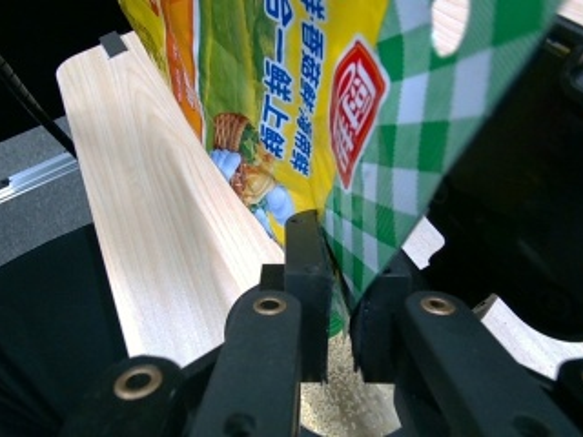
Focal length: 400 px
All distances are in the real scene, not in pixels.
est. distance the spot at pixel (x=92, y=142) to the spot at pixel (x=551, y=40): 344 millimeters
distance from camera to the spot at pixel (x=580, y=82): 85 millimeters
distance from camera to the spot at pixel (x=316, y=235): 93 millimeters
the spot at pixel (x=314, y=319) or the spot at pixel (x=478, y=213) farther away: the spot at pixel (x=478, y=213)
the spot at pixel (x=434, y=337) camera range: 63 millimeters
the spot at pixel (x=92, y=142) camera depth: 342 millimeters
